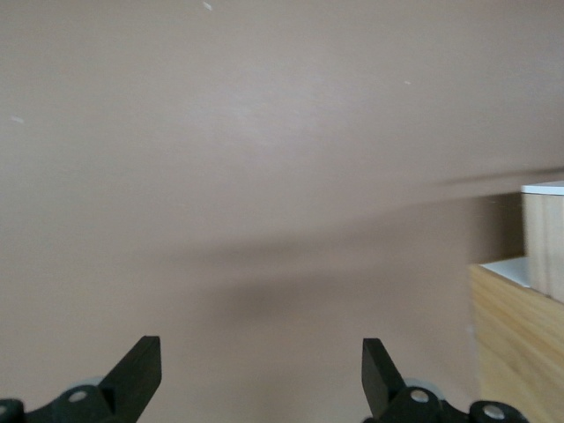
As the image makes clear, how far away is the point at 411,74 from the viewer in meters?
0.411

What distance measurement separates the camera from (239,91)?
1.334ft

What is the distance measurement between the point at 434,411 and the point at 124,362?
0.349ft

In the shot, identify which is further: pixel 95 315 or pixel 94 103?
pixel 95 315

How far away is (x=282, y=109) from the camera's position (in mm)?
411

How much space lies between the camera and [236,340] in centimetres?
45.7

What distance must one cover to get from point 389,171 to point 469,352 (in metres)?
0.280

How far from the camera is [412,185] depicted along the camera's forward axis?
1.419 ft

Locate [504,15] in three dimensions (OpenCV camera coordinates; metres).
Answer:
(0.264, -0.241, 0.408)

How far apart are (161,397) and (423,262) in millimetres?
398

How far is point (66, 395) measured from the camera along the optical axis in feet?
0.341

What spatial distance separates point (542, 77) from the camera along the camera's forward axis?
0.419 m

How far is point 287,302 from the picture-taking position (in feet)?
1.485

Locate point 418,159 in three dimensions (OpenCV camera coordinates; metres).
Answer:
(0.167, -0.070, 0.427)

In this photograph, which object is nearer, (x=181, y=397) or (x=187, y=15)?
(x=187, y=15)

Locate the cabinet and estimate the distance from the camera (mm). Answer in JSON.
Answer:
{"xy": [520, 345], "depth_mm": 381}

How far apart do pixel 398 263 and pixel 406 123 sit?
178mm
